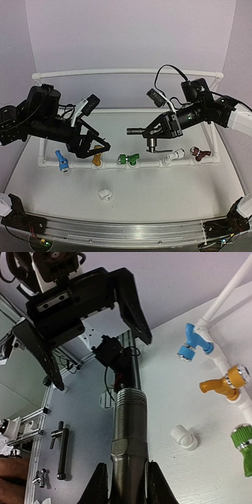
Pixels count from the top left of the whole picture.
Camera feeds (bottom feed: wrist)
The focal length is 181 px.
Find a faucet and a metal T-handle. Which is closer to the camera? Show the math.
Faucet: at (128, 430), depth ≈ 9.0 cm
Metal T-handle: at (61, 449), depth ≈ 57.2 cm
Depths: 9.0 < 57.2
Closer: faucet
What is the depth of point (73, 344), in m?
0.803
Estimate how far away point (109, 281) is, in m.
0.176
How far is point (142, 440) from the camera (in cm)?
8.8
